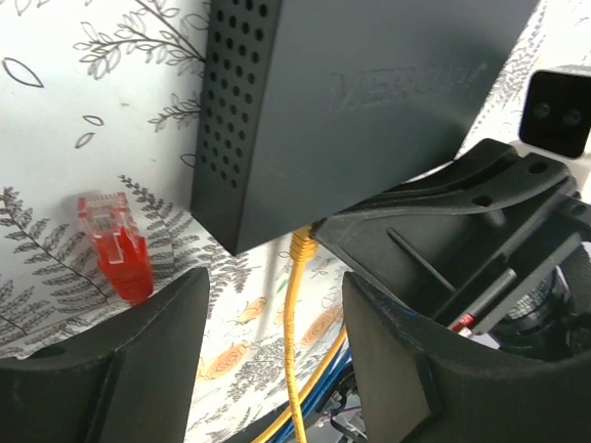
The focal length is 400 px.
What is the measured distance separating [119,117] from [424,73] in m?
0.103

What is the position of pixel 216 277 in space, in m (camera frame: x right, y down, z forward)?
(-0.034, 0.024, 0.170)

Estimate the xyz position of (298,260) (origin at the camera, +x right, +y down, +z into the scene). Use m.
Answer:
(0.001, 0.018, 0.186)

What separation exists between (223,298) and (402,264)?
0.281 feet

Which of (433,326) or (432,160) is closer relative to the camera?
(433,326)

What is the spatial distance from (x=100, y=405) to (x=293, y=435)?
48.1 cm

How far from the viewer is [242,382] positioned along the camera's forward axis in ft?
0.867

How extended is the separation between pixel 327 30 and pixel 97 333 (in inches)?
3.43

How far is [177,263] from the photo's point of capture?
0.146 meters

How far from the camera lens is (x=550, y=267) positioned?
192 millimetres

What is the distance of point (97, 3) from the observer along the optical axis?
8.1 cm

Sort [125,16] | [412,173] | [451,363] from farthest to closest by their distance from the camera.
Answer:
1. [412,173]
2. [125,16]
3. [451,363]

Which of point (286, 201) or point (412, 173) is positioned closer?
point (286, 201)

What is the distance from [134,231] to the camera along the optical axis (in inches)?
4.56

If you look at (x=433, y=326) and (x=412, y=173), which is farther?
(x=412, y=173)

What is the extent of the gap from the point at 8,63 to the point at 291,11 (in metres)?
0.058

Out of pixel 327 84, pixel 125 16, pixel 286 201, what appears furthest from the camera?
pixel 286 201

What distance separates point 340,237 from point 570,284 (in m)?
0.151

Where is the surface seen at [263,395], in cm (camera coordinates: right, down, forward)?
(-2.5, 13.9, 31.6)

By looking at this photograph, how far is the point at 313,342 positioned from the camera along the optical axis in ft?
1.071

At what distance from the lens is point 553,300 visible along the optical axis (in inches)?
8.92

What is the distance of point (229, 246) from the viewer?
0.126 m

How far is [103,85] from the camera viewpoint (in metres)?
0.091
